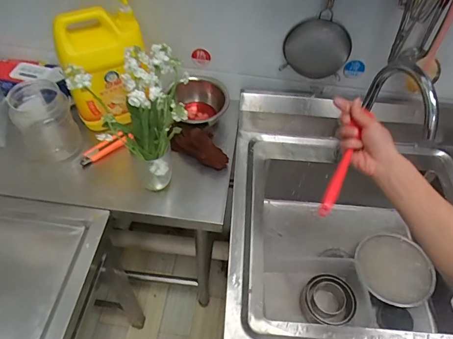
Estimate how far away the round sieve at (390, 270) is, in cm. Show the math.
Opposite edges: (356, 270), (435, 270)
Physical size ~ 19.3 cm
Size in the image = 435 - 356 = 79 px
Focal length ~ 370 px
Distance from the camera = focal length * physical size / size in the image = 370 * 19.3 / 79 = 90.4 cm
